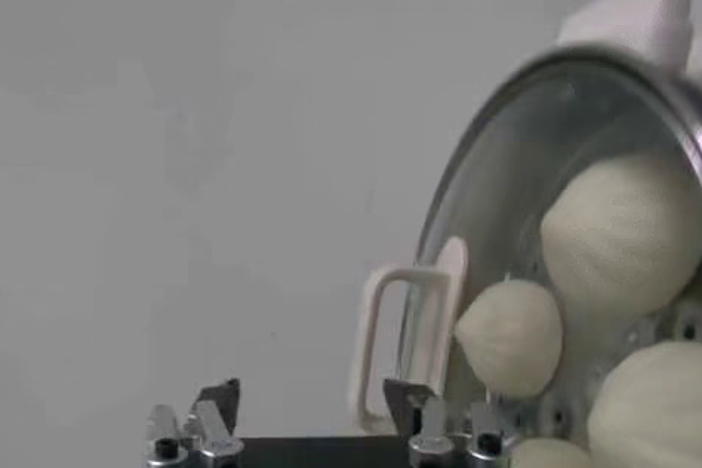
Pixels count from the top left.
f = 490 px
[request] Edge to edge, how wide is the baozi @ (508, 329)?
[reply] 62 mm
